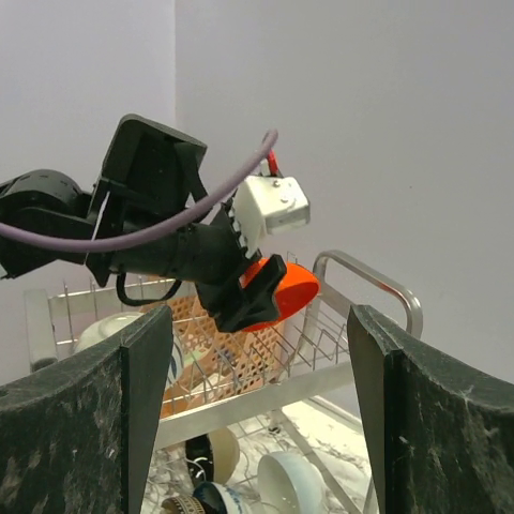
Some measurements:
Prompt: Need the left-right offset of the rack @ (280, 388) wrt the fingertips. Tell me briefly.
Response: Roughly 8 mm right for the rack @ (280, 388).

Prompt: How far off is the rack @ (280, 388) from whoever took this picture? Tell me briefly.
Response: About 388 mm from the camera.

